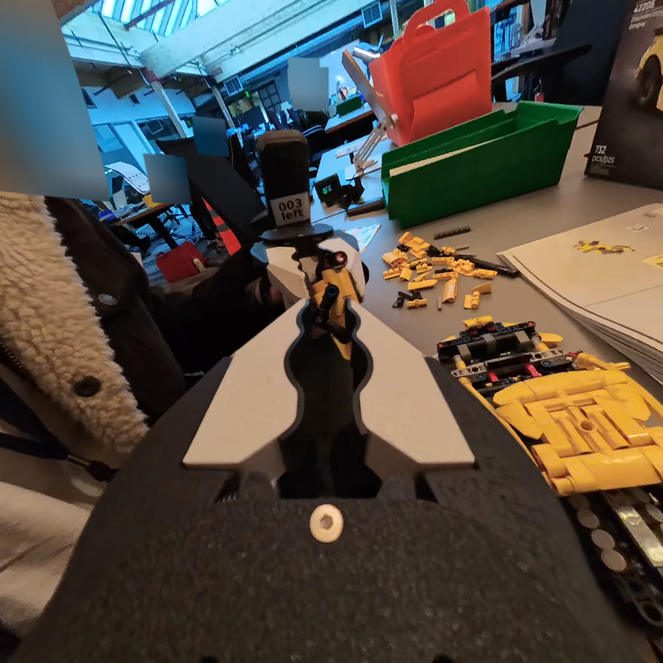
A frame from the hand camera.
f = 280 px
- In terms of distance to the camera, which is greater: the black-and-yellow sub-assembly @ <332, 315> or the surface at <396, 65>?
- the surface at <396, 65>
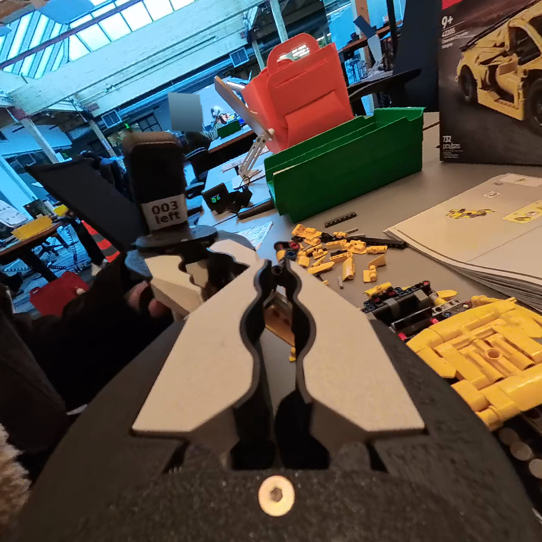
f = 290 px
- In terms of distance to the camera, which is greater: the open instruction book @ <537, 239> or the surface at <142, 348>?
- the surface at <142, 348>
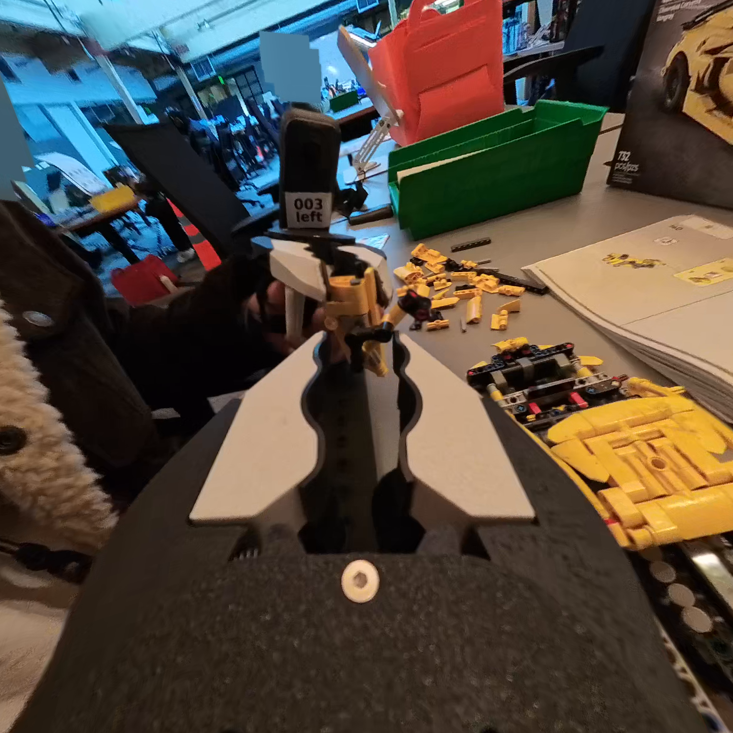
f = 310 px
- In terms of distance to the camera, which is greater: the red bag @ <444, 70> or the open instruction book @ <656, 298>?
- the red bag
